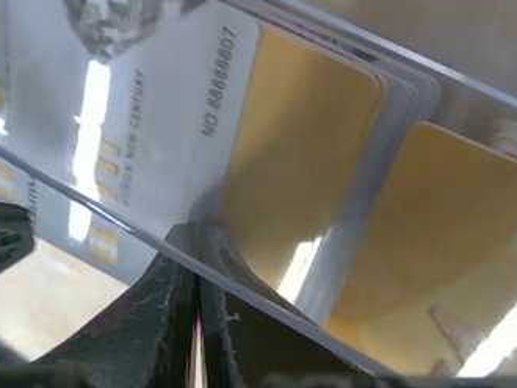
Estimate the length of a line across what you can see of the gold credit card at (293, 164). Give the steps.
Real span ≈ 2.3 cm
Edge pixels: (235, 142), (348, 186)
Span in the image = √((348 − 235)² + (186 − 142)²) = 121 px
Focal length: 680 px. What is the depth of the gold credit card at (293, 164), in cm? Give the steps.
Depth = focal length × real span / span in the image = 680 × 2.3 / 121 = 12.9 cm
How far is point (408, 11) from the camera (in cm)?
11.4
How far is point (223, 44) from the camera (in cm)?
12.3
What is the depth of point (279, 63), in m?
0.120
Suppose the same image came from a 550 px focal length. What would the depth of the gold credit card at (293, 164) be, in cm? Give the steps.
Depth = focal length × real span / span in the image = 550 × 2.3 / 121 = 10.5 cm
